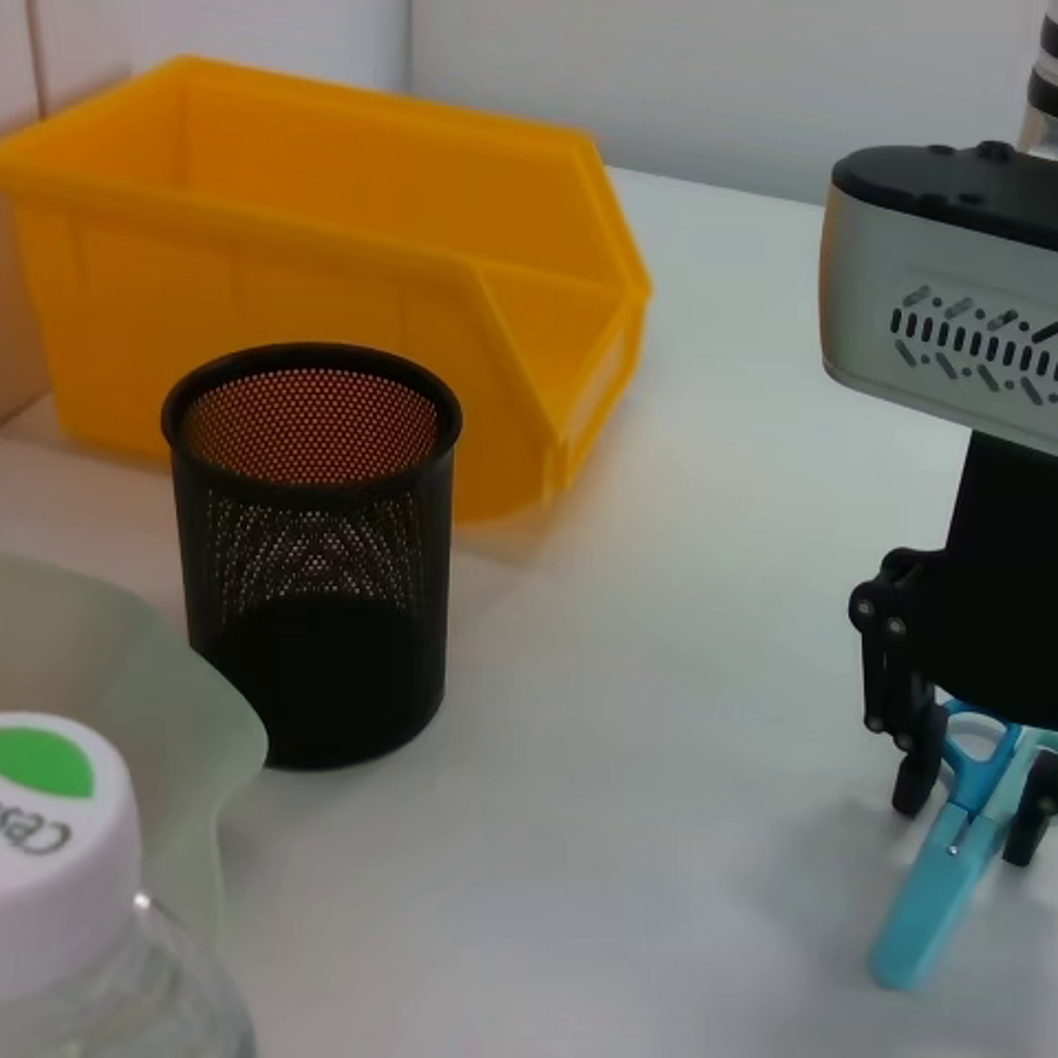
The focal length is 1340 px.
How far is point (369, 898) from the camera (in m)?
0.372
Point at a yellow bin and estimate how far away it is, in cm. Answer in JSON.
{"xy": [214, 208], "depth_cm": 45.3}
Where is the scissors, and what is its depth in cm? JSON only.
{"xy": [964, 843], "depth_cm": 39.8}
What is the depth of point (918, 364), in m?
0.284
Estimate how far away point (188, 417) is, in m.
0.383
